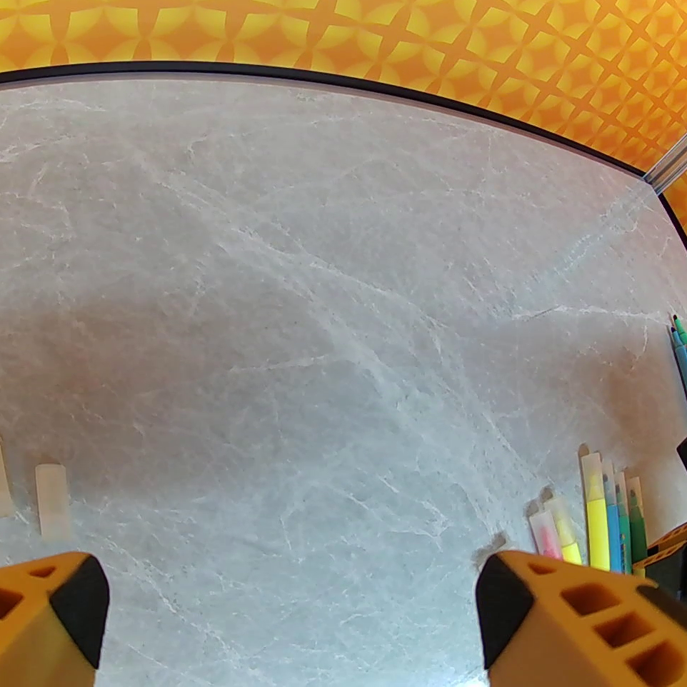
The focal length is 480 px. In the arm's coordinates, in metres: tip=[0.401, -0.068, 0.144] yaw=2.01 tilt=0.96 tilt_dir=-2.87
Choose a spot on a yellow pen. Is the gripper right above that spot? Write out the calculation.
Yellow pen: pixel (592, 467)
Where the gripper would land: (191, 561)
Offset right in the picture: about 0.280 m
Offset up in the picture: about 0.040 m
Picture right, in the arm's axes = (cos(yaw), sin(yaw)) = (cos(2.01), sin(2.01)) = (-0.425, 0.905)
Picture up, in the arm's axes = (-sin(yaw), cos(yaw)) = (-0.905, -0.425)
Move = offset right * picture right + offset up * picture up = 0.280 * (-0.425, 0.905) + 0.040 * (-0.905, -0.425) = (-0.155, 0.236) m
Goal = tip + move = (0.401, -0.068) + (-0.155, 0.236) = (0.246, 0.168) m
Distance to move = sqrt((-0.155)^2 + 0.236^2) = 0.282 m
Lined up (within 0.02 m)? 0.282 >= 0.02, so no
